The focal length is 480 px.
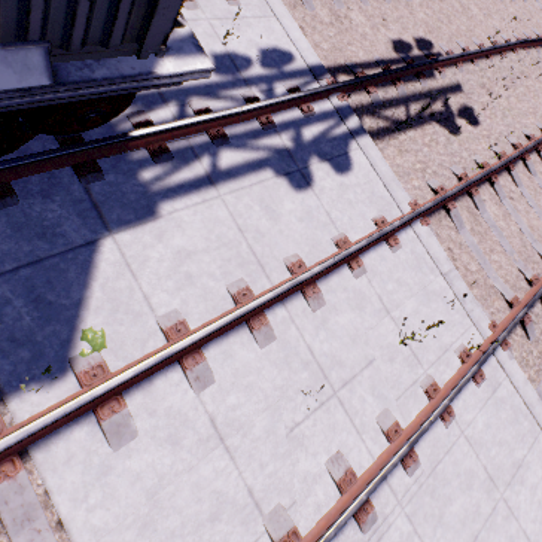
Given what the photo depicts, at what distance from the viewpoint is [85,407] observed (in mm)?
4218

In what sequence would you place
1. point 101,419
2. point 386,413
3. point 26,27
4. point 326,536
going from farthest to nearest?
point 386,413, point 326,536, point 101,419, point 26,27

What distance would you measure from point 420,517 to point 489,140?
6.72 metres

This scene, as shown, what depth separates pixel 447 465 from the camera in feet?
18.2

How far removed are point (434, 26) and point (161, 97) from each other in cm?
706

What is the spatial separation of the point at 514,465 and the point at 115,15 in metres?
6.48

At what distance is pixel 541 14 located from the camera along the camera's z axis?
509 inches

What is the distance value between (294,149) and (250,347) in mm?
2703

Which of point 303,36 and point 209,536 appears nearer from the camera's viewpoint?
point 209,536

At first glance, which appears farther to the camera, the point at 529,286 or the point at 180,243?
the point at 529,286

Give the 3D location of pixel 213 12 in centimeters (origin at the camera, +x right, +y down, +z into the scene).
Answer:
(-80, -368, 648)

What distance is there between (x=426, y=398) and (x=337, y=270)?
72.9 inches

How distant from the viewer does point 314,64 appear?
276 inches

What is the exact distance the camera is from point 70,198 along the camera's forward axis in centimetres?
479

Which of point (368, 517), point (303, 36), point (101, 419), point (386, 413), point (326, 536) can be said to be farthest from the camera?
point (303, 36)

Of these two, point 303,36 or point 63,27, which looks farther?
point 303,36

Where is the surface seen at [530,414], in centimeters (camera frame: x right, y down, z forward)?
(357, 194, 640)

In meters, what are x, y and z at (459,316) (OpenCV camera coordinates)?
(2.64, 0.61, 6.47)

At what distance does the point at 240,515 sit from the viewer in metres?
4.50

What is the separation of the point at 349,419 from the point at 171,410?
1.85 meters

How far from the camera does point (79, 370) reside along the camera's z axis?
14.2 feet

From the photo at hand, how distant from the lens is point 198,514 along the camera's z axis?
14.4ft

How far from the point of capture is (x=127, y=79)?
373 cm
